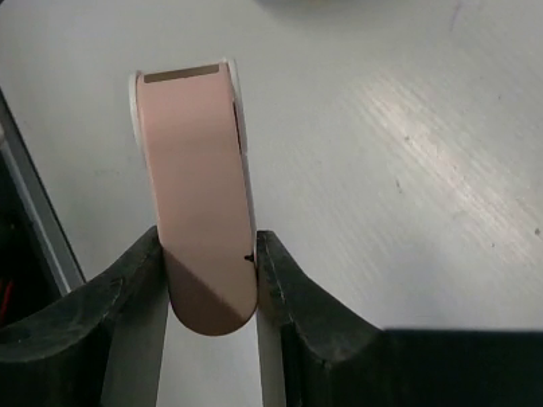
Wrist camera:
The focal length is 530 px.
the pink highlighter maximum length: 3 in.
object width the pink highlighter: 1 in.
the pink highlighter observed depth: 5 in.
